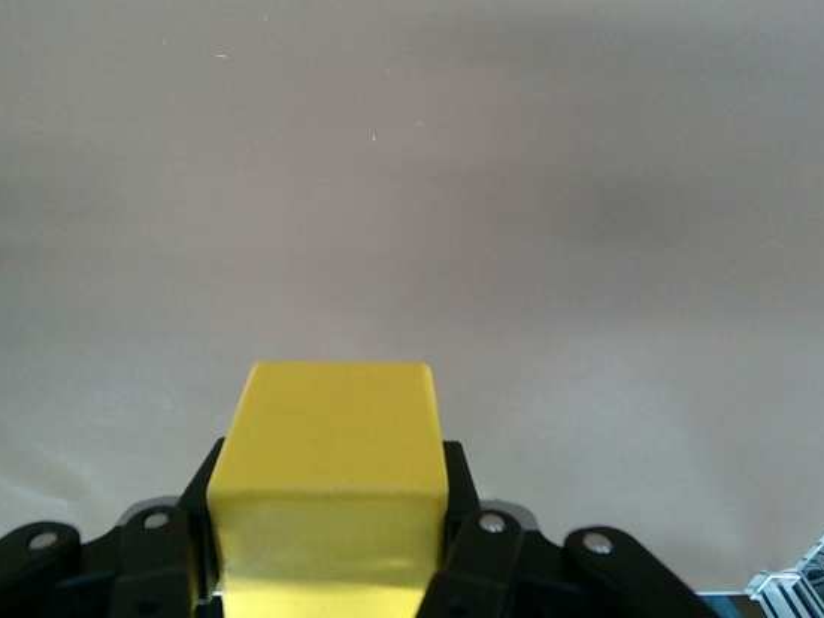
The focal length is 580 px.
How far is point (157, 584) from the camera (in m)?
0.091
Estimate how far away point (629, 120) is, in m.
0.461
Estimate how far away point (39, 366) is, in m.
0.572
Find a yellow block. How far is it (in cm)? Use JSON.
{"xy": [329, 491], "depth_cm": 11.5}
